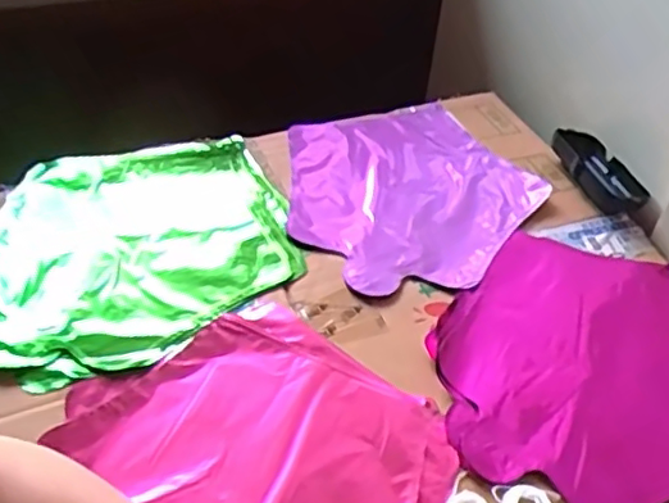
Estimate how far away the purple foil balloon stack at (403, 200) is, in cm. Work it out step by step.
Opposite edges: (289, 191), (552, 191)
Actual span ~ 23.4 cm
Span in the image = 552 - 289 = 263 px
Focal length ~ 740 px
Distance = focal length * actual span / span in the image = 740 * 23.4 / 263 = 65.8 cm
